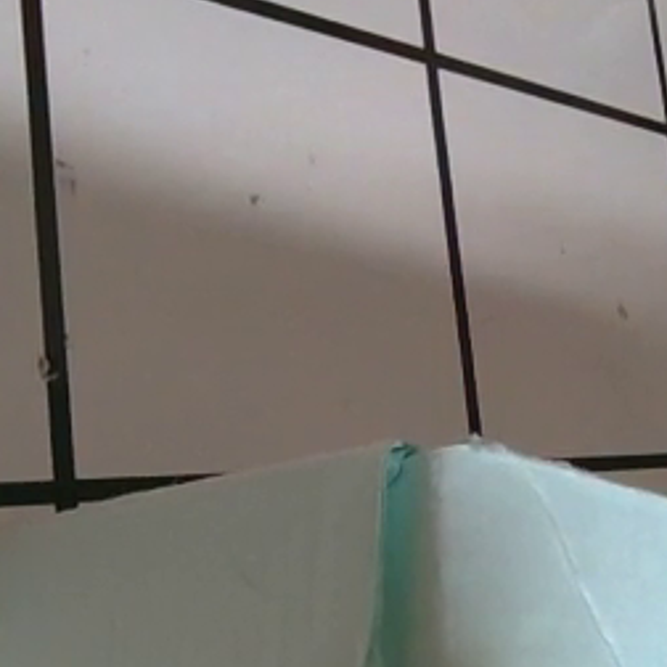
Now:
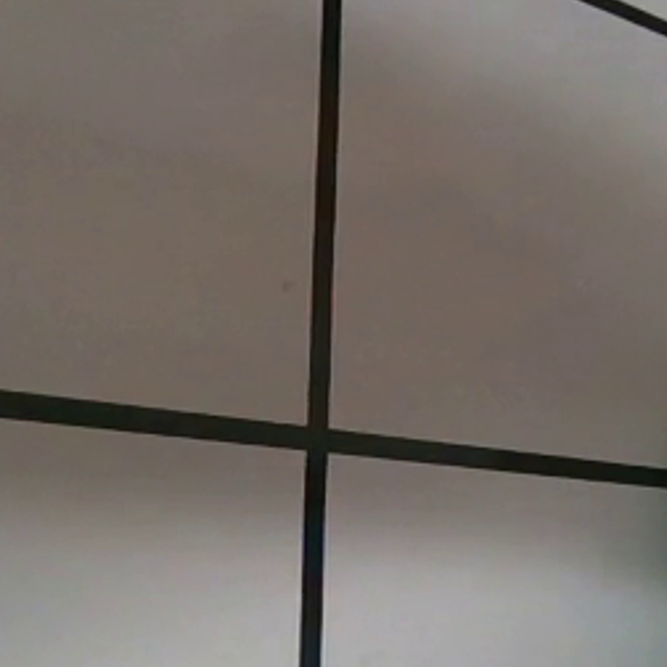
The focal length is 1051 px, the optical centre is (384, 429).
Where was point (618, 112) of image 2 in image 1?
out of view
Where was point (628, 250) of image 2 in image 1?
out of view
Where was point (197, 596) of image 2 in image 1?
out of view
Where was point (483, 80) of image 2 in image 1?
out of view
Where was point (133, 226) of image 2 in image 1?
out of view
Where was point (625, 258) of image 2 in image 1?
out of view
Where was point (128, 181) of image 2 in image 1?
out of view
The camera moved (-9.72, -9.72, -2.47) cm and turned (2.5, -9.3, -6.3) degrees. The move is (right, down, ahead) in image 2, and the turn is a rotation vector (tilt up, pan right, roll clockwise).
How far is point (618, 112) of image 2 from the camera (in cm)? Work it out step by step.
In image 1: out of view, so can't triangulate
Estimated depth ≈ 21.9 cm
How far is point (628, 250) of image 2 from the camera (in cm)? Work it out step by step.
In image 1: out of view, so can't triangulate
Estimated depth ≈ 21.5 cm
